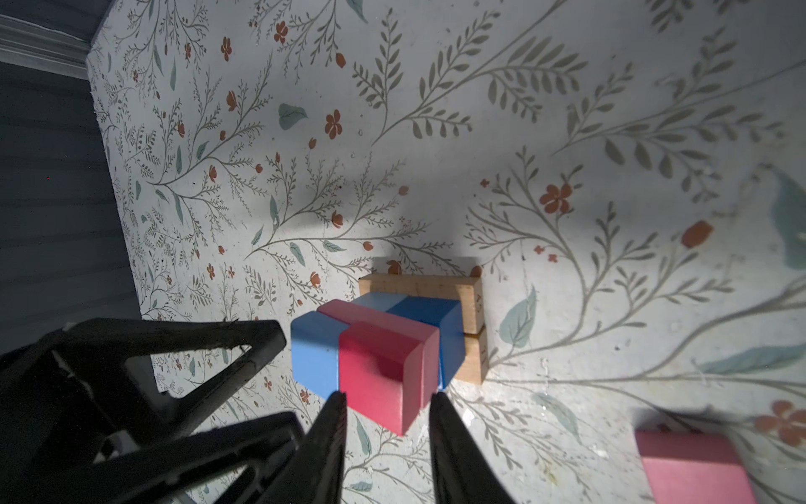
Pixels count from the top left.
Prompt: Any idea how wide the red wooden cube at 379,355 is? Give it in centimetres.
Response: 3.2 cm.

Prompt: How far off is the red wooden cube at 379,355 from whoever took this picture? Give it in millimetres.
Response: 102 mm.

